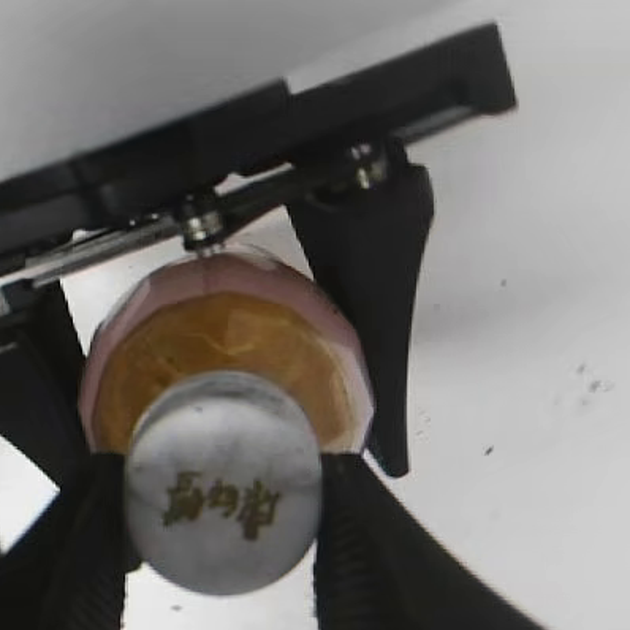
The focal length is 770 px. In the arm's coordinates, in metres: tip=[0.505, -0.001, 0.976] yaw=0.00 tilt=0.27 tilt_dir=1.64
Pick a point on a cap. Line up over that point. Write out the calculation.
Cap: pixel (220, 504)
Where the gripper would land: (224, 513)
Gap right in the image ≈ -0.001 m
Gap up in the image ≈ 0.005 m
Image right, in the arm's axes = (cos(yaw), sin(yaw)) = (cos(0.00), sin(0.00)) = (1.000, 0.000)
Image up, in the arm's axes = (-sin(yaw), cos(yaw)) = (0.000, 1.000)
Move = gap right · image right + gap up · image up = -0.001 · (1.000, 0.000) + 0.005 · (0.000, 1.000) = (-0.001, 0.005) m
New position = tip + move = (0.505, -0.001) + (-0.001, 0.005) = (0.504, 0.004) m
Distance to move = √((-0.001)² + 0.005²) = 0.005 m
Lined up to begin with (within 0.02 m)? 0.005 < 0.02, so yes
